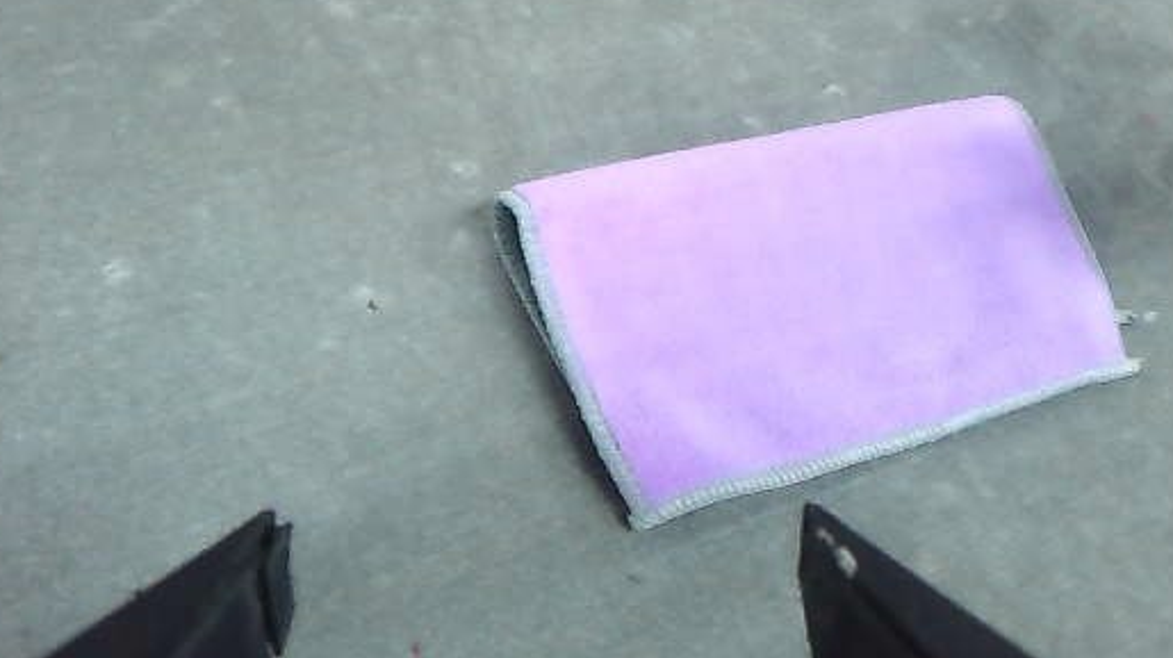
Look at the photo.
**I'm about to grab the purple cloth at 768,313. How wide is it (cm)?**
12.9 cm.

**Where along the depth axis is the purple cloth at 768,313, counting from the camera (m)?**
0.372 m.

